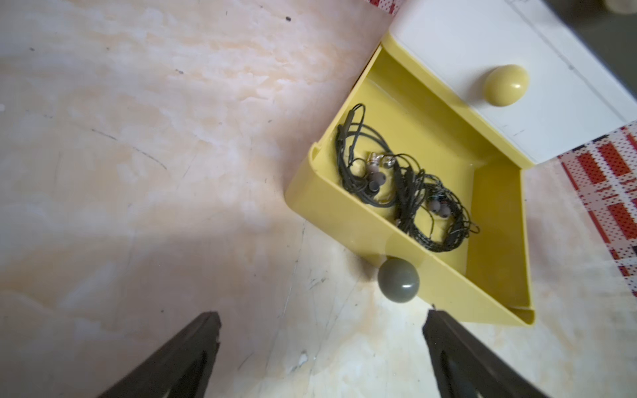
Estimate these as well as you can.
Looking down the gripper's axis, the fingertips are behind the yellow ball knob at column 507, row 80 by 12.5 centimeters.
To grasp the yellow ball knob at column 507, row 80, the jaws have to slide right.
In the wrist view, the vertical jog that puts the tool tip in line with the yellow ball knob at column 507, row 80 is 8.5 centimeters up.
